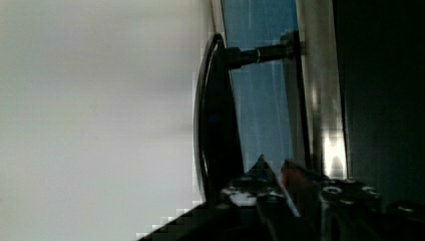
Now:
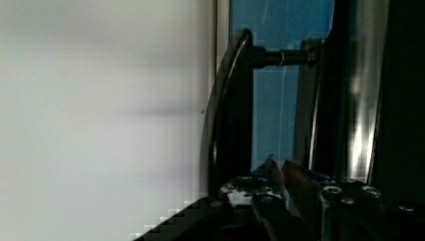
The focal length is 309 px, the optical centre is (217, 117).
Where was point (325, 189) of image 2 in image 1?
on the gripper
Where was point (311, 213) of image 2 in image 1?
on the gripper
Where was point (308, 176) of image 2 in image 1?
on the gripper
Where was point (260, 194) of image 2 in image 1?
on the gripper
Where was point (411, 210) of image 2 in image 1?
on the gripper
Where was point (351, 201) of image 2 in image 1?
on the gripper
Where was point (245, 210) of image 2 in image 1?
on the gripper
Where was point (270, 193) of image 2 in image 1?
on the gripper
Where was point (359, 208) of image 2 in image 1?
on the gripper
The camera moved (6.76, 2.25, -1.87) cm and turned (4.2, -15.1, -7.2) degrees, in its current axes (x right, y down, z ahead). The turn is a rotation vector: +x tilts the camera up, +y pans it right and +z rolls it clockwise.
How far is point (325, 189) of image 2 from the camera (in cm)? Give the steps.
In image 1: it moves with the camera, so can't triangulate
Depth by eye ≈ 12.5 cm
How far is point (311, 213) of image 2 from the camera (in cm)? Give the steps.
In image 1: it moves with the camera, so can't triangulate
Depth by eye ≈ 13.4 cm
